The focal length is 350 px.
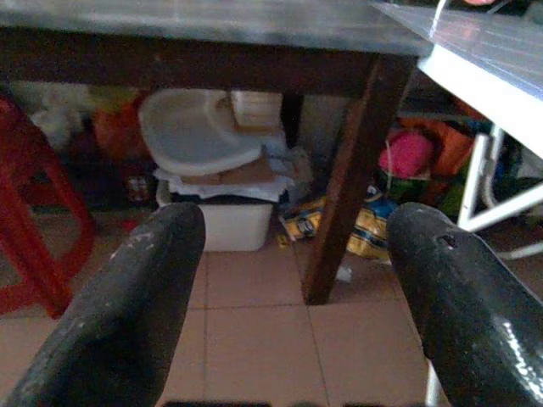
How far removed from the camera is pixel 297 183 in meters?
0.959

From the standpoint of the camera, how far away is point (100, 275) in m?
0.066

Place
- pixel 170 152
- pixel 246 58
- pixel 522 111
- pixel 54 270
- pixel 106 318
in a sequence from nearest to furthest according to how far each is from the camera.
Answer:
pixel 106 318
pixel 522 111
pixel 246 58
pixel 54 270
pixel 170 152

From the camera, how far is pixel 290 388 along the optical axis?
790 millimetres

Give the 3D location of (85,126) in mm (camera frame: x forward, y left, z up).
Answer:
(981, 532, 224)

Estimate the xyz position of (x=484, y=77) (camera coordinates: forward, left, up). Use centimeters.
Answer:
(41.0, -25.3, 15.3)

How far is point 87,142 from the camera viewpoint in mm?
972

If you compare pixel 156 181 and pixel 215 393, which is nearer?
pixel 215 393

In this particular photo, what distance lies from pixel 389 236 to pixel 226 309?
0.856m

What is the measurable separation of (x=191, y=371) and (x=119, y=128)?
66.4cm

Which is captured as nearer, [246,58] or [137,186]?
[246,58]

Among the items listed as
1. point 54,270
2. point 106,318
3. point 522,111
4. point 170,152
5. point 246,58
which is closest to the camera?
point 106,318

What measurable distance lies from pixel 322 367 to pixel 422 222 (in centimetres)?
84.1

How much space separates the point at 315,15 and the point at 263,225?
57.2 centimetres

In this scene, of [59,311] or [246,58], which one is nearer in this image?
[246,58]

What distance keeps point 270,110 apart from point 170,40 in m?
0.600

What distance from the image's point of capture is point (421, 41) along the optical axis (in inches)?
19.26

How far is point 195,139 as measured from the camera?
0.950 metres

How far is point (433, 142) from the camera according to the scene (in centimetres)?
100.8

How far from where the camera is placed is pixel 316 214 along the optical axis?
97.1 centimetres

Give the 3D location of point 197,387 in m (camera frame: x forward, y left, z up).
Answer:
(0.768, 0.167, -0.405)

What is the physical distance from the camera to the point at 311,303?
0.940 m

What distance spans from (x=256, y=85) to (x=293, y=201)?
561 millimetres
